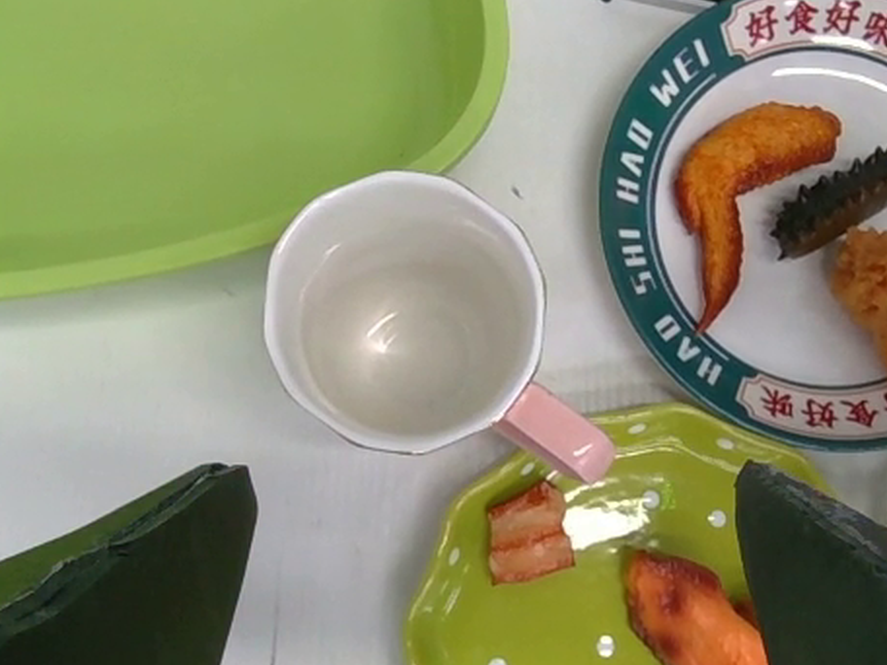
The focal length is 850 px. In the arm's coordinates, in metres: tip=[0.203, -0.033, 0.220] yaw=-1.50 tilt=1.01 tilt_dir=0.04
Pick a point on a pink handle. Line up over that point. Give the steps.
Pink handle: at (541, 424)
Spot straight below the gripper: (476, 488)
Gap right in the image ≈ 0.018 m
Gap up in the image ≈ 0.019 m
Image right, in the arm's axes = (cos(yaw), sin(yaw)) = (cos(-1.50), sin(-1.50)) = (0.071, -0.997)
Image up, in the arm's axes = (-sin(yaw), cos(yaw)) = (0.997, 0.071)
Move = gap right * image right + gap up * image up = 0.018 * (0.071, -0.997) + 0.019 * (0.997, 0.071) = (0.020, -0.017) m
New position = tip + move = (0.203, -0.033) + (0.020, -0.017) = (0.223, -0.050) m
Length of the move = sqrt(0.020^2 + (-0.017)^2) = 0.026 m
Lined up before the move (within 0.02 m)? 0.026 >= 0.02, so no
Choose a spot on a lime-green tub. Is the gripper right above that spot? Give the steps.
Lime-green tub: at (26, 98)
Spot straight below the gripper: (476, 488)
Gap right in the image ≈ -0.198 m
Gap up in the image ≈ 0.167 m
Image right, in the arm's axes = (cos(yaw), sin(yaw)) = (cos(-1.50), sin(-1.50)) = (0.071, -0.997)
Image up, in the arm's axes = (-sin(yaw), cos(yaw)) = (0.997, 0.071)
Move = gap right * image right + gap up * image up = -0.198 * (0.071, -0.997) + 0.167 * (0.997, 0.071) = (0.152, 0.209) m
New position = tip + move = (0.203, -0.033) + (0.152, 0.209) = (0.355, 0.176) m
Length of the move = sqrt(0.152^2 + 0.209^2) = 0.258 m
Lined up (within 0.02 m)? 0.258 >= 0.02, so no
